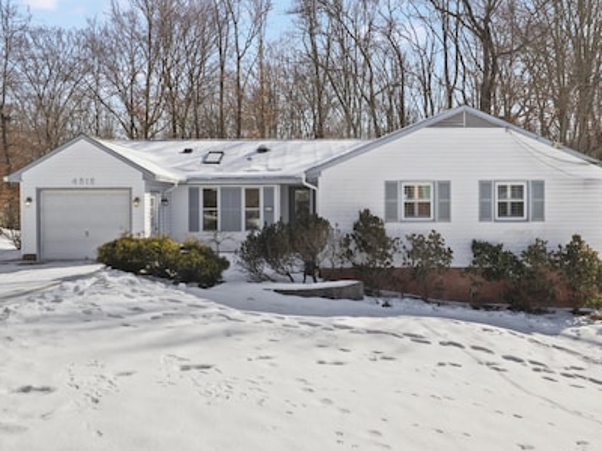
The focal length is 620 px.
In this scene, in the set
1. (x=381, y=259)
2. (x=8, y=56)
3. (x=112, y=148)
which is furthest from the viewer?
(x=8, y=56)

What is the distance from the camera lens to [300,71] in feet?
106

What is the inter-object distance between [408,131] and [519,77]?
11317 millimetres

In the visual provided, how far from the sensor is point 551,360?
8880mm

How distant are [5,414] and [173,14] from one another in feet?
95.8

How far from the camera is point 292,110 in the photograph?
33128 mm

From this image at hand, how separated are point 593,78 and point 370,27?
508 inches

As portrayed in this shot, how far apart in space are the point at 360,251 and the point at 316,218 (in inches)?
50.7

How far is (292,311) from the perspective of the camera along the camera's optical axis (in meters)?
10.5

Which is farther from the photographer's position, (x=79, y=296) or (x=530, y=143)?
(x=530, y=143)

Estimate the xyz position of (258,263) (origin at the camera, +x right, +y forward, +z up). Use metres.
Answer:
(-0.95, 13.87, -0.85)

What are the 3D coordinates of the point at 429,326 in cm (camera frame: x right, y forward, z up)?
(200, 974, -158)

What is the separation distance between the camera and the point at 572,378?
8.09 m

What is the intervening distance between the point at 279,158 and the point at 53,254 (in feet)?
25.1

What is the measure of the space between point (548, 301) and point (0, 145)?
26893mm

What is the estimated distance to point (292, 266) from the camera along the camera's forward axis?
14403mm

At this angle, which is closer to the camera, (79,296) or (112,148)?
(79,296)

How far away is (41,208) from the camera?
59.3ft

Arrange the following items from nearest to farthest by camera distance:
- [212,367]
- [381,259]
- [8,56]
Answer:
[212,367], [381,259], [8,56]

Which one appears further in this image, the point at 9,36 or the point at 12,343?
the point at 9,36

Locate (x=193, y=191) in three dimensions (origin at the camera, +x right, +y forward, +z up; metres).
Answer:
(-3.36, 19.48, 1.06)

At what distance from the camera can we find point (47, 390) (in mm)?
5281

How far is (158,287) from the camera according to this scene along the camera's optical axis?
1109 centimetres
